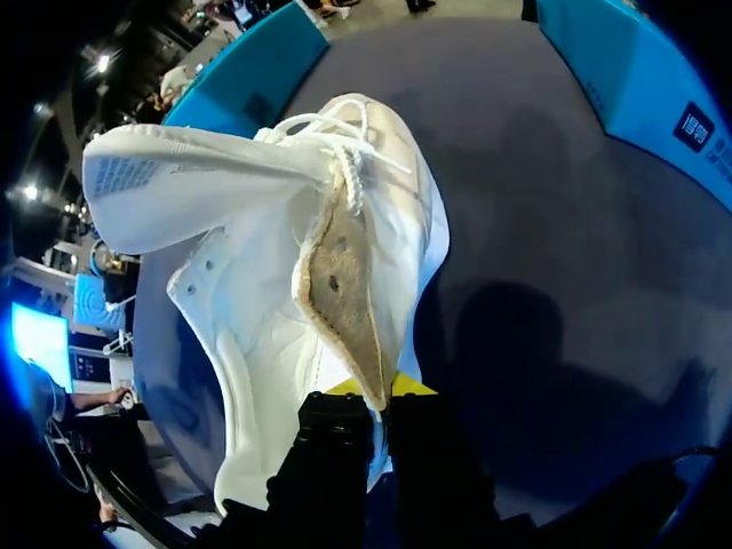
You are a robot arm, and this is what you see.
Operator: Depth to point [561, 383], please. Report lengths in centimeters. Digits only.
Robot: 11.4
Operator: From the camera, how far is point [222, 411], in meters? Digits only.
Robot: 0.213
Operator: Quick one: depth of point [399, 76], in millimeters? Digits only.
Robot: 209
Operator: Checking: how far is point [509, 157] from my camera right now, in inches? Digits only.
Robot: 6.0
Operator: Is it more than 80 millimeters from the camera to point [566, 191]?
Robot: yep
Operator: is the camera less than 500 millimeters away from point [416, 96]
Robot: yep
